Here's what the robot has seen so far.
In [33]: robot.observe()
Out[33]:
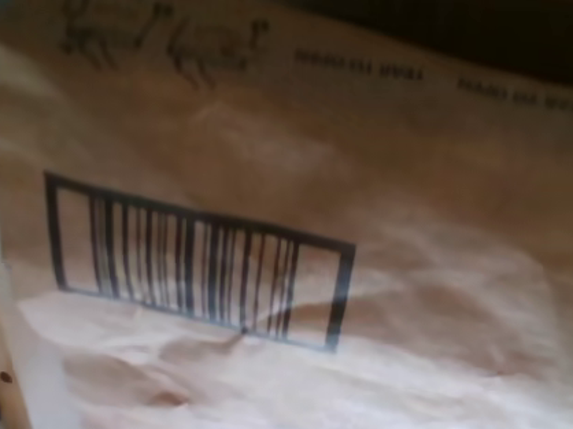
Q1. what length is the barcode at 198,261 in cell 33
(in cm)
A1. 7.7

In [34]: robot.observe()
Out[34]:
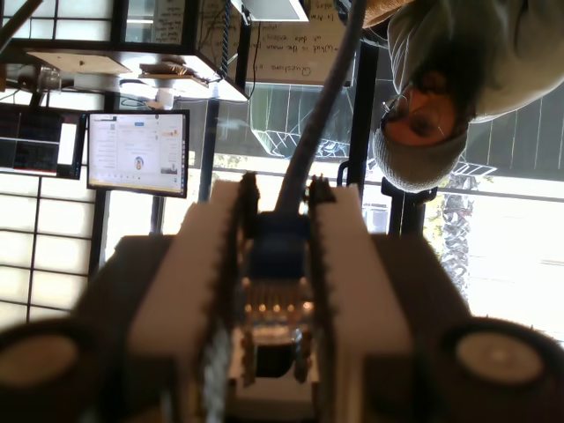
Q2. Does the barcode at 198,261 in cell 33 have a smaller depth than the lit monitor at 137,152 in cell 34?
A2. Yes.

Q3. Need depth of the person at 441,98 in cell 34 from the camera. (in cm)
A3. 113.1

